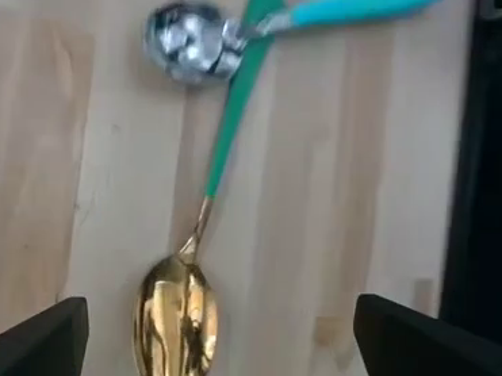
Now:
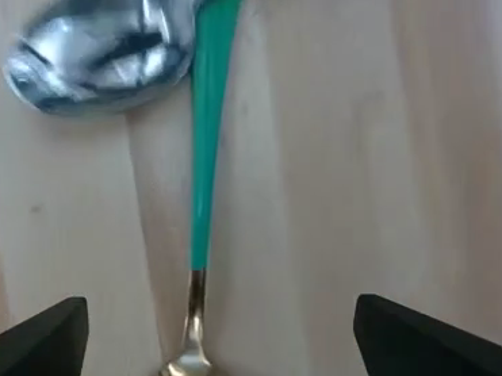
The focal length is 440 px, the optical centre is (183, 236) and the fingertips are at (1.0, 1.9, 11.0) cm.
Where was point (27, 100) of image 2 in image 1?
[147, 51]
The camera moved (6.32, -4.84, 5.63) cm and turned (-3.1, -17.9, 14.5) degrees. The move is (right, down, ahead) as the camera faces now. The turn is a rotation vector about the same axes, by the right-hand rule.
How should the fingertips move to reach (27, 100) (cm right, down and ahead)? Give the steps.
Match in image 1: (147, 51)
Lens distortion: small
Without the rotation = (147, 51) rotated by (3.1, 17.9, -14.5) degrees = (235, 19)
Parallax in x = 235 - 27 = 208 px
Pixels from centre = 235 - 183 = 52 px
Depth = (focal length * move right - pixels from centre * move ahead) / parallax = (440 * 6.32 - 52 * 5.63) / 208 = (2780.8 - 292.76) / 208 = 2488.04 / 208 = 12.0 cm
Right of the camera = (x - centre x) * depth / focal length = (27 - 183) * 12.0 / 440 = -4.3 cm
Down from the camera = (y - centre y) * depth / focal length = (100 - 236) * 12.0 / 440 = -3.7 cm
From the fingertips = (right, down, depth) - fingertips = (-4.3, -3.7, 12.0) - (1.0, 1.9, 11.0) = (-5.3, -5.6, 1.0) cm
Would the fingertips close on that exact spot? no
